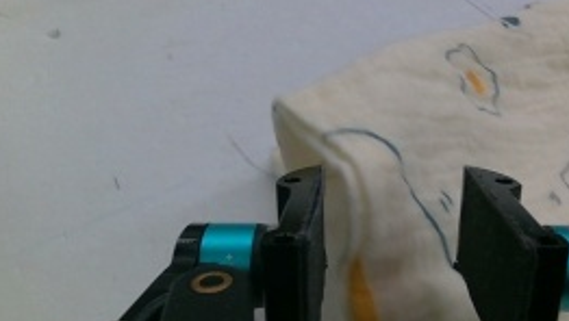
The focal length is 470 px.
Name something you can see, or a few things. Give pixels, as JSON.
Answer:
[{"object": "cloth", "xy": [376, 250]}]

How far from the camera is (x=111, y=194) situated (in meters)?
0.169

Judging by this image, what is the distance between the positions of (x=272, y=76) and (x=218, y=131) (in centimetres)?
3.7

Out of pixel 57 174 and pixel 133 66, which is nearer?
pixel 57 174

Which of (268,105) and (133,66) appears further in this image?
(133,66)

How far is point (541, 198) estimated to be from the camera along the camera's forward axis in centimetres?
15.3

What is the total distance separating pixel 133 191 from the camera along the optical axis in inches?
6.65

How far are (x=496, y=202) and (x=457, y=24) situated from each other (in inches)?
6.57

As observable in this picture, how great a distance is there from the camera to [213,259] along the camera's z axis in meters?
0.081

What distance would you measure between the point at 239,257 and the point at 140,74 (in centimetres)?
15.1

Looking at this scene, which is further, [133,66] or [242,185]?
[133,66]

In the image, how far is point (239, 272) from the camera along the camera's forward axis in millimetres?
72

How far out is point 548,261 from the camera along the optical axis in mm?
67

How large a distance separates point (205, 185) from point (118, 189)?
0.029 metres

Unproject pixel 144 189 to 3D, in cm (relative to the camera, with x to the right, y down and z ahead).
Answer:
(-4.7, 1.0, 16.9)

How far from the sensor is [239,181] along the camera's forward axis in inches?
6.65

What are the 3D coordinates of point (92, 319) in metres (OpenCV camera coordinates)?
(-0.054, 0.045, 0.139)

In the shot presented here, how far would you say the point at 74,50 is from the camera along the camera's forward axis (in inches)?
8.88
